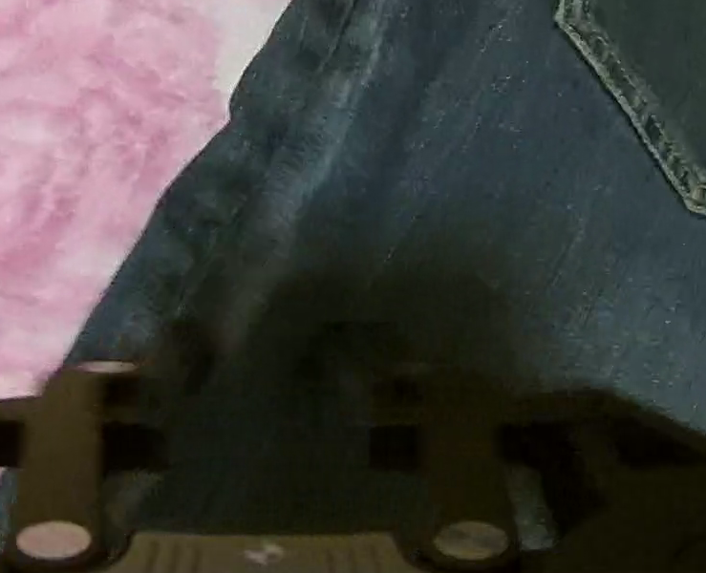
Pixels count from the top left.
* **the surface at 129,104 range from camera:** 0.182 m
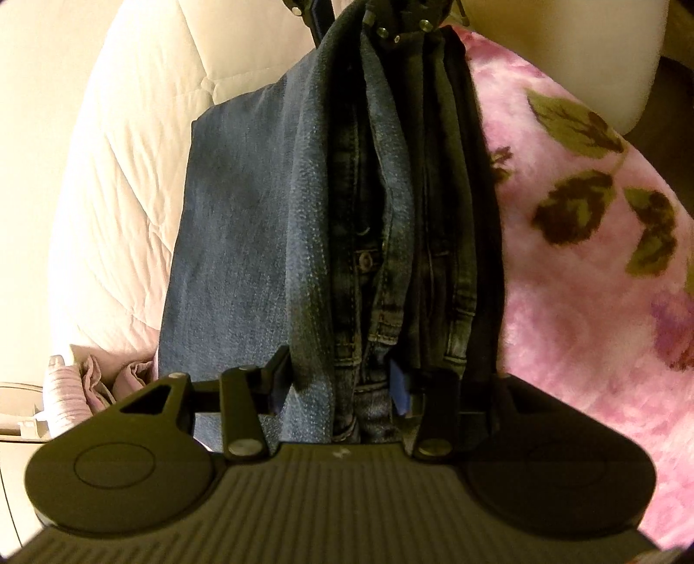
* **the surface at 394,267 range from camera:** 0.129 m
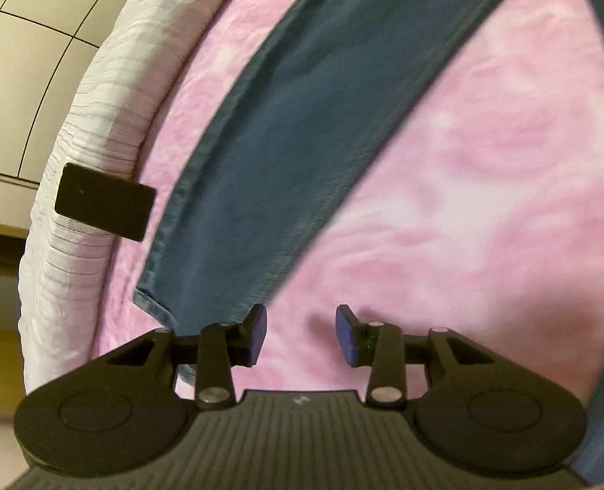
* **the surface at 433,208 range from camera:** 0.151 m
